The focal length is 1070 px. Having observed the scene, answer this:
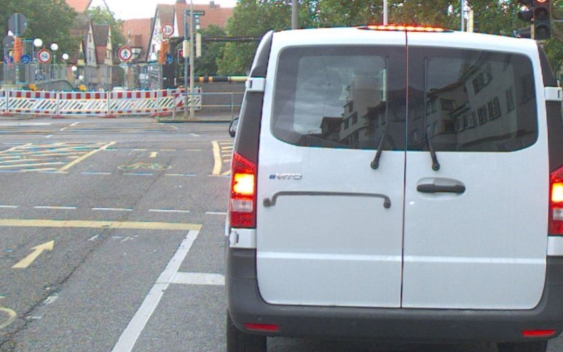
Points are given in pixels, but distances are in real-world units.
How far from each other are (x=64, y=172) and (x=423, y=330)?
13648 millimetres

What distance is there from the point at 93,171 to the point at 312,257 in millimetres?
13395

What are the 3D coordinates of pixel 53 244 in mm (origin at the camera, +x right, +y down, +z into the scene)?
(-2204, 623, 10632)

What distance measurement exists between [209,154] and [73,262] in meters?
13.0

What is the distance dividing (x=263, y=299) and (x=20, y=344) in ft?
6.70

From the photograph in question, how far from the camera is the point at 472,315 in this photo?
5.44m

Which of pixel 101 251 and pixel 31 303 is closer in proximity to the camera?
pixel 31 303

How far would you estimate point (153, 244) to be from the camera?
424 inches

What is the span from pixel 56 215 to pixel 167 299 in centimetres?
507

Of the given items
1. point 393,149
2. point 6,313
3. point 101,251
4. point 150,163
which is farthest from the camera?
point 150,163

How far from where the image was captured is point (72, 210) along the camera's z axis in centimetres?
1321

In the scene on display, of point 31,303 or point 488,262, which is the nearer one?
point 488,262

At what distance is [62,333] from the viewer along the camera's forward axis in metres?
7.06

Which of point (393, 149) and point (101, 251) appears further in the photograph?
point (101, 251)

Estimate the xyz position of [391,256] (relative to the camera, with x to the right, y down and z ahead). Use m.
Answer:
(0.56, 0.39, 5.47)

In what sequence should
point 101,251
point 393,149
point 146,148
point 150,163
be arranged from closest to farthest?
point 393,149, point 101,251, point 150,163, point 146,148

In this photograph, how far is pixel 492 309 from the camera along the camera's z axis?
17.9ft

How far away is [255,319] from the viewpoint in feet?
17.8

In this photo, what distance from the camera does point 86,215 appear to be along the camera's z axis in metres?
12.9

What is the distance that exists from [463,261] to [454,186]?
0.36 meters

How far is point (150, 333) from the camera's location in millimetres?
7094

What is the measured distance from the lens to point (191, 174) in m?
18.4

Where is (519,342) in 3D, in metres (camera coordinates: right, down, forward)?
(1.23, 0.82, 5.53)
